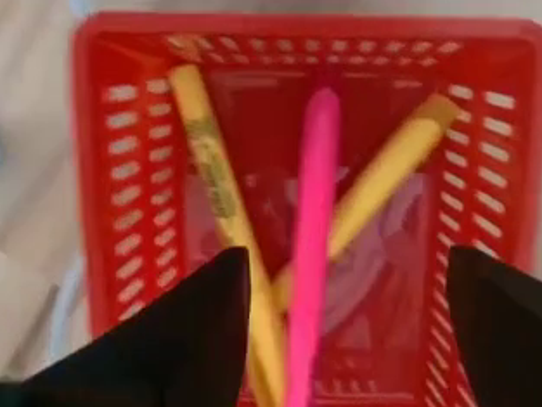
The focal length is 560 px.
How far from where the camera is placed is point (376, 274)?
200 mm

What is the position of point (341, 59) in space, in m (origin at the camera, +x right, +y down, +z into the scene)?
(0.021, -0.042, 0.162)

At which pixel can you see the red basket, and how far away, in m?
(260, 125), 0.188 m

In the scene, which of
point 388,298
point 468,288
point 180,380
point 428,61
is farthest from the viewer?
point 388,298

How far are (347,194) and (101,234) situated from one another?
7.9 centimetres

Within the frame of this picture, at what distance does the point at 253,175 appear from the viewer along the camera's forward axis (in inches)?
7.59

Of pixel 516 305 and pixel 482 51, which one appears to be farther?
pixel 482 51

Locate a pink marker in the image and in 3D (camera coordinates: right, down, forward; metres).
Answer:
(312, 260), at (0.013, 0.017, 0.172)

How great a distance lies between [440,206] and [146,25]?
112 millimetres

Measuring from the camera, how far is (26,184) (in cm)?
20.0

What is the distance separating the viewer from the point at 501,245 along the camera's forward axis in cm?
14.7

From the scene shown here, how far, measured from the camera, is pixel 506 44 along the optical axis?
12.8cm

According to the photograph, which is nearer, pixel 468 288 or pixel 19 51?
pixel 468 288

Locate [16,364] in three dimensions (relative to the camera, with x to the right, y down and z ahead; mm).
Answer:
(-96, 61, 220)

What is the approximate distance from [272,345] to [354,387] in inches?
1.88

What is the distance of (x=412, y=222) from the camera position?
0.638 ft

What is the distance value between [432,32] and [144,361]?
98mm

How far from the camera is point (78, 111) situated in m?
0.13

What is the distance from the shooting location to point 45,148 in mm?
196
